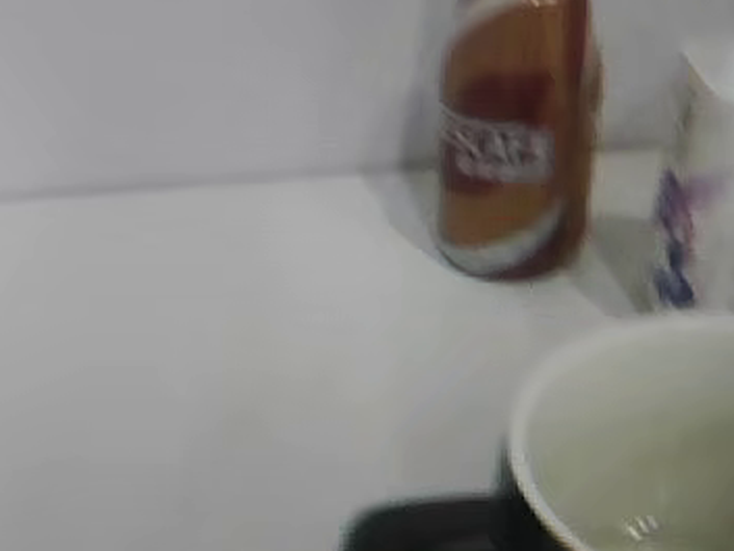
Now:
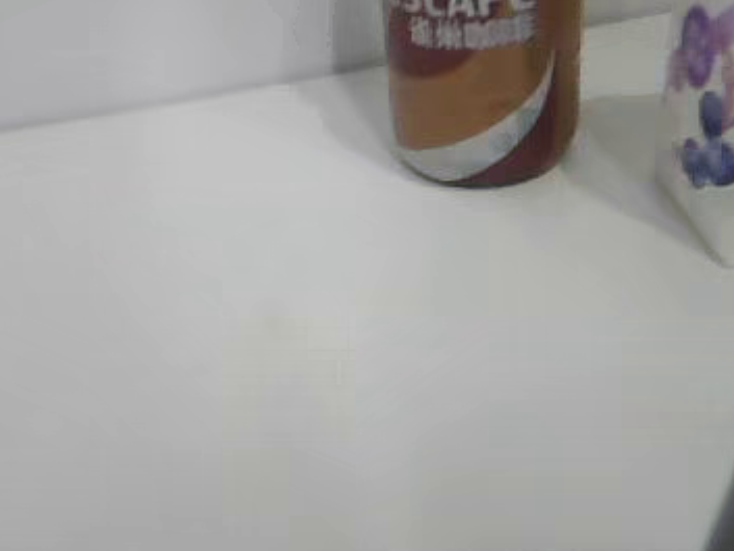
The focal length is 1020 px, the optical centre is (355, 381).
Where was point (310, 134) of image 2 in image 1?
[373, 220]
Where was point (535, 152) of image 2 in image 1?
[543, 260]
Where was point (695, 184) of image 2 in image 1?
[661, 298]
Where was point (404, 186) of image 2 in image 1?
[440, 271]
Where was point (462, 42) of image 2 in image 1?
[494, 176]
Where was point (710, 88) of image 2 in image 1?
[674, 234]
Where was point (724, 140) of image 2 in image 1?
[681, 273]
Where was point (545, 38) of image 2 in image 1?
[560, 177]
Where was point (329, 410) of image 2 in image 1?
[362, 446]
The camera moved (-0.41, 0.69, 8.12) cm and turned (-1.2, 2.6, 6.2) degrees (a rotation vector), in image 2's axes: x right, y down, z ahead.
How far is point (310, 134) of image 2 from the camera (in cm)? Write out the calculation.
Match in image 1: (373, 220)
Lens distortion: small
With the camera's turn undone = (373, 220) rotated by (1.2, -2.6, -6.2) degrees = (308, 199)
Shift in y = 199 - 134 = 65 px
Pixels from centre = 199 - 381 = -182 px
Depth = (focal length * move down - pixels from centre * move ahead) / shift = (1020 * 0.69 - (-182) * 8.12) / 65 = (703.8 - (-1477.84)) / 65 = 2181.64 / 65 = 33.6 cm
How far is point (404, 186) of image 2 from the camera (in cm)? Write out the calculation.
Match in image 1: (440, 271)
Lens distortion: small
With the camera's turn undone = (440, 271) rotated by (1.2, -2.6, -6.2) degrees = (380, 244)
Shift in y = 244 - 186 = 58 px
Pixels from centre = 244 - 381 = -137 px
Depth = (focal length * move down - pixels from centre * move ahead) / shift = (1020 * 0.69 - (-137) * 8.12) / 58 = (703.8 - (-1112.44)) / 58 = 1816.24 / 58 = 31.3 cm
